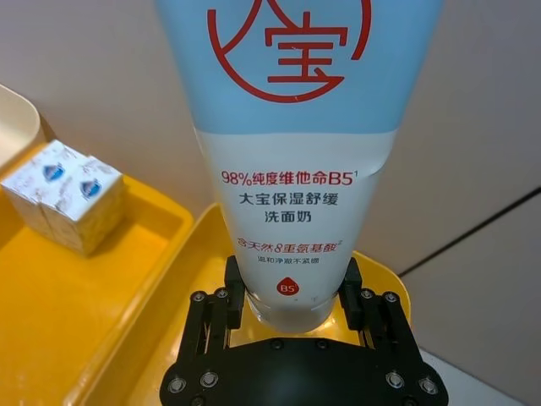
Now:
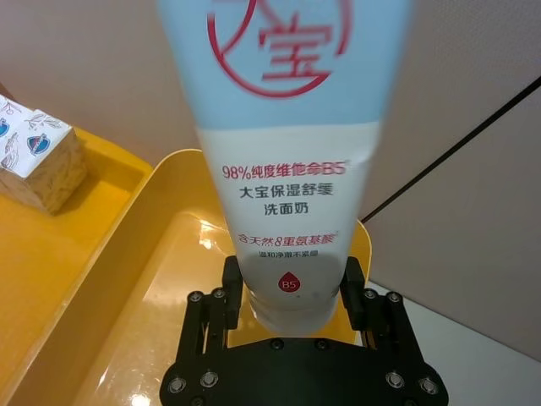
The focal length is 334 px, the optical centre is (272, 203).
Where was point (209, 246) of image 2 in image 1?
hidden
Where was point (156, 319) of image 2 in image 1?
hidden
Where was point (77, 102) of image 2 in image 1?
[124, 150]
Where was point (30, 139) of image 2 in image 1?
[83, 184]
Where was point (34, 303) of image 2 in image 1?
[62, 348]
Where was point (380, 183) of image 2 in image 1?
[423, 240]
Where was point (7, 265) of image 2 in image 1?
[38, 306]
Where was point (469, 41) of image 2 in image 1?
[529, 117]
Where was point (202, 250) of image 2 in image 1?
hidden
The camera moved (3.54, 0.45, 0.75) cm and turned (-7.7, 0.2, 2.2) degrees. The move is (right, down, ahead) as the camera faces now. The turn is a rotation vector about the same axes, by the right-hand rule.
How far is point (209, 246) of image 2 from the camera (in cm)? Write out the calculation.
Match in image 1: hidden, so can't triangulate
Depth ≈ 38.2 cm
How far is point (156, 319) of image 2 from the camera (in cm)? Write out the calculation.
Match in image 1: hidden, so can't triangulate
Depth ≈ 33.6 cm
